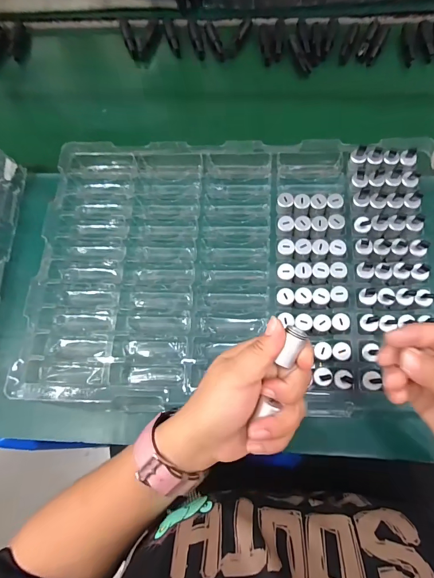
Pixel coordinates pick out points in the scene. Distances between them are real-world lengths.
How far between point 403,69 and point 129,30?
435 mm

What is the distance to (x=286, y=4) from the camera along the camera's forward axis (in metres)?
0.54

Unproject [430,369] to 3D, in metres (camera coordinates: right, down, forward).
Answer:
(0.145, 0.054, 0.198)

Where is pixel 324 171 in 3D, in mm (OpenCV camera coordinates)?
(147, -154, 424)

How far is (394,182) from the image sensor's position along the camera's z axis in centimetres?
37.5

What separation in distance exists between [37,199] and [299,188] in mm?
368

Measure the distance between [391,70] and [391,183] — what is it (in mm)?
241

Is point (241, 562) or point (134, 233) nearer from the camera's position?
point (241, 562)

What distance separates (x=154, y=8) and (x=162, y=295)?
498mm

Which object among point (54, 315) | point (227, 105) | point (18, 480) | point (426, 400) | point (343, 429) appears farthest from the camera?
point (18, 480)

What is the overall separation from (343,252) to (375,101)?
0.33 metres

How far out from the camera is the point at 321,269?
1.175 ft

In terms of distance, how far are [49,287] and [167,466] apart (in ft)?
0.90

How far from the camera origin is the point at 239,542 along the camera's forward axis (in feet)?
0.69

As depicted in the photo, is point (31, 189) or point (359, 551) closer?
point (359, 551)

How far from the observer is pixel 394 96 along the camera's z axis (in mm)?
513

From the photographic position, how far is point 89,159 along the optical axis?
0.48 metres

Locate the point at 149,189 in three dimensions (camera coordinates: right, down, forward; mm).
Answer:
(-84, -131, 459)

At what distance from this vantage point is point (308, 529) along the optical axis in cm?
22.1

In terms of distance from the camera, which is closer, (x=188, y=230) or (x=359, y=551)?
(x=359, y=551)

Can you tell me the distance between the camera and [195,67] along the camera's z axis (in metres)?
0.55

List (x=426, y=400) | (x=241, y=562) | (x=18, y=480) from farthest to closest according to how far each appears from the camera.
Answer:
(x=18, y=480) → (x=426, y=400) → (x=241, y=562)

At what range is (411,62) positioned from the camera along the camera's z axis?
47.0 cm
